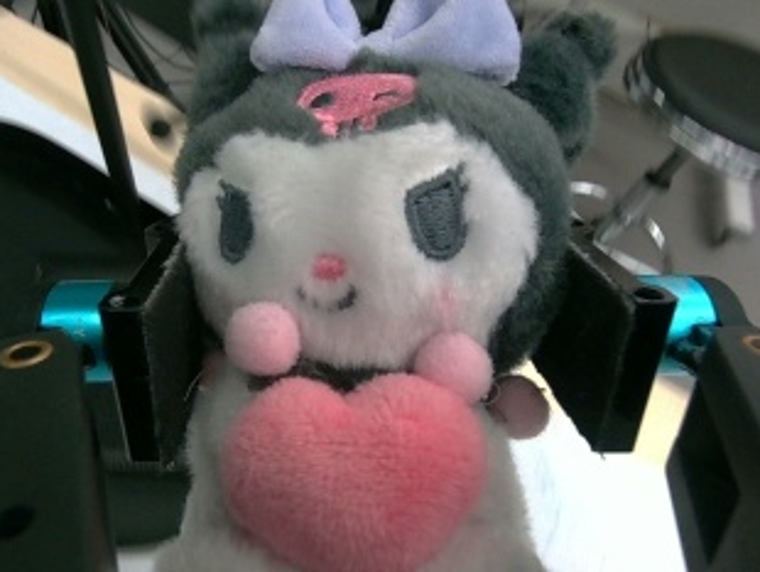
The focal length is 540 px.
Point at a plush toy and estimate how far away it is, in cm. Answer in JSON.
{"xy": [373, 222], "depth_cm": 7.5}
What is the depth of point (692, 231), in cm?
138.4
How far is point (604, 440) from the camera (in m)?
0.084
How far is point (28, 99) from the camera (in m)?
0.363
